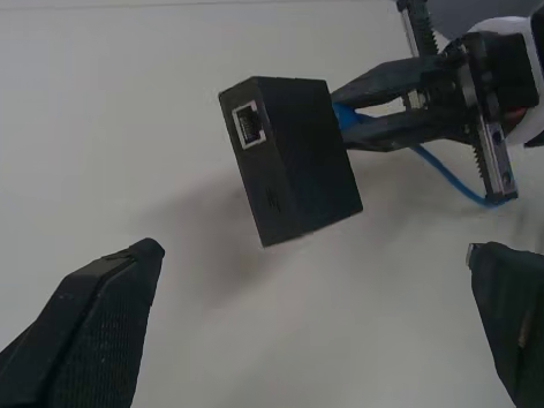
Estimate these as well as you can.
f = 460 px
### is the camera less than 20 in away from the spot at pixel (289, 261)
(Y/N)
Y.

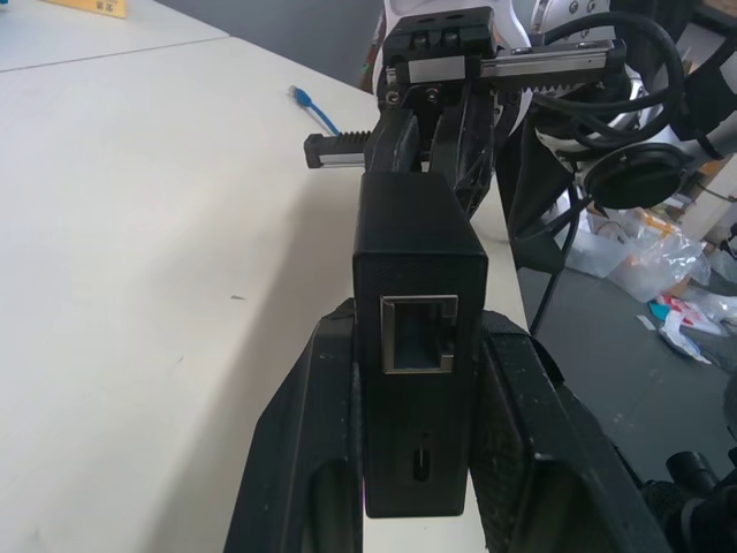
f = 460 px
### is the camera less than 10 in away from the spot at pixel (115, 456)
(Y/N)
Y.

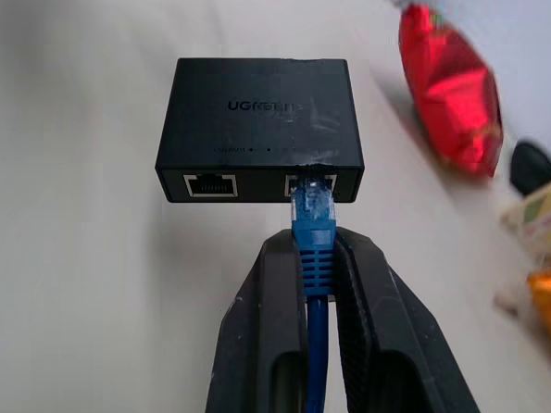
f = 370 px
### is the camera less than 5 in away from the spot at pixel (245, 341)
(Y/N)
Y.

